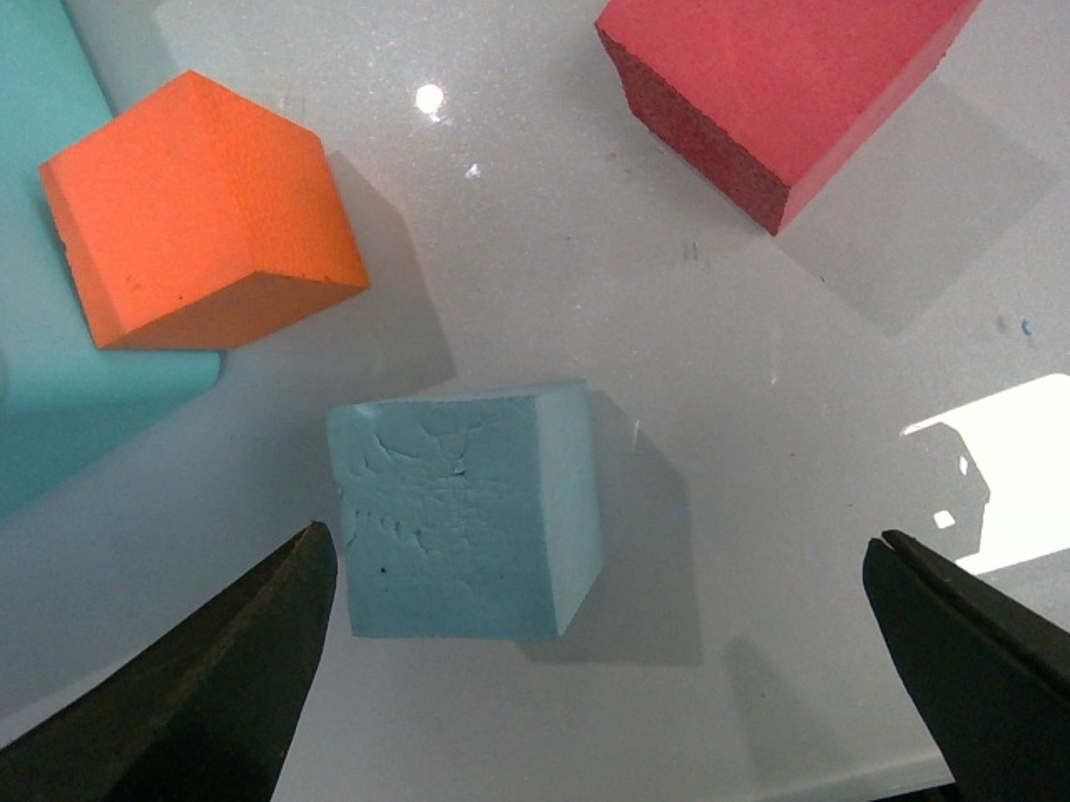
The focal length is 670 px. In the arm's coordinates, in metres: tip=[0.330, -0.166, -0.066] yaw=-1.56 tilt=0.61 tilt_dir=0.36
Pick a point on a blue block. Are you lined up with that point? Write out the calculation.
Blue block: pixel (470, 500)
Going straight down, the gripper lands at: (637, 493)
Offset right in the picture: about -0.036 m
Offset up in the picture: about 0.001 m
Picture right, in the arm's axes = (cos(yaw), sin(yaw)) = (cos(-1.56), sin(-1.56)) = (0.011, -1.000)
Picture up, in the arm's axes = (-sin(yaw), cos(yaw)) = (1.000, 0.011)
Move = offset right * picture right + offset up * picture up = -0.036 * (0.011, -1.000) + 0.001 * (1.000, 0.011) = (0.001, 0.036) m
New position = tip + move = (0.330, -0.166) + (0.001, 0.036) = (0.331, -0.130) m
Distance to move = sqrt(0.001^2 + 0.036^2) = 0.036 m
Lined up (within 0.02 m)? 0.036 >= 0.02, so no
